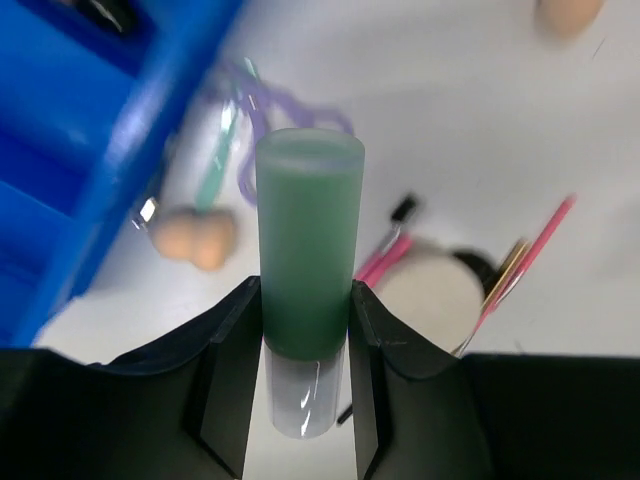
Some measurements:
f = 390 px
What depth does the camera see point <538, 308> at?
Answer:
32.3 centimetres
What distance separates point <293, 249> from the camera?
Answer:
11.4 centimetres
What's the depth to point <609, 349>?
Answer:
34.3 centimetres
